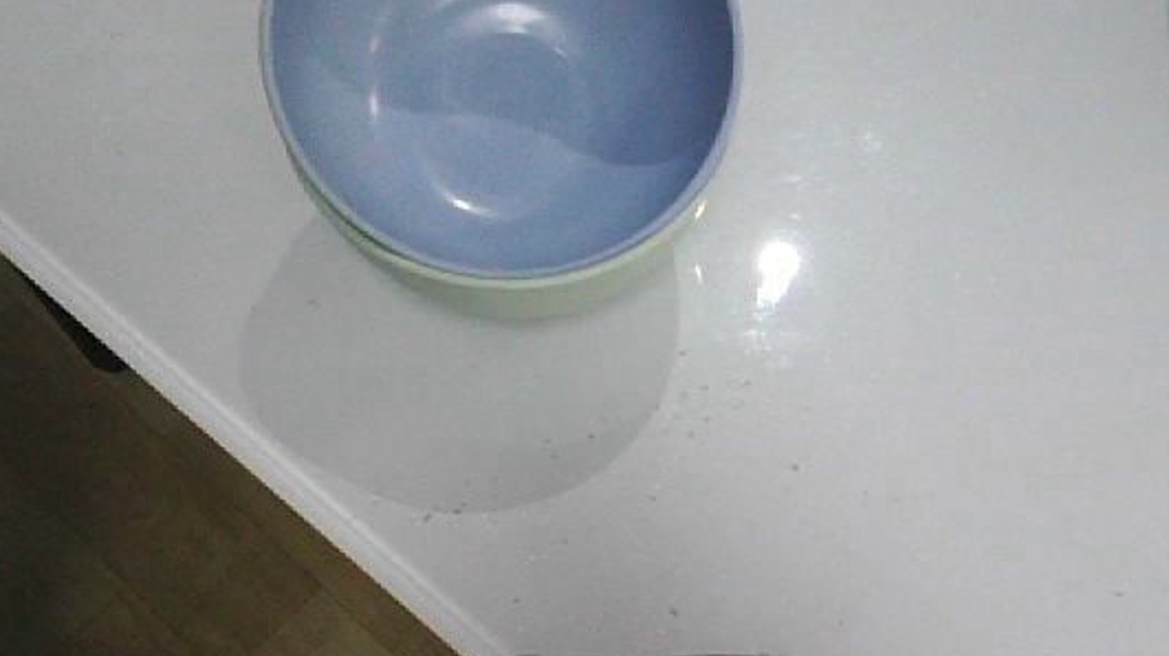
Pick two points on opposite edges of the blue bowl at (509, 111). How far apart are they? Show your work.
True span ≈ 12.7 cm
Opposite edges: (274, 115), (732, 115)
Apparent span = 732 - 274 = 458 px
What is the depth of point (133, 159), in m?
0.377
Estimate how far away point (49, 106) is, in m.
0.384
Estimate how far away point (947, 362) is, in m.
0.361
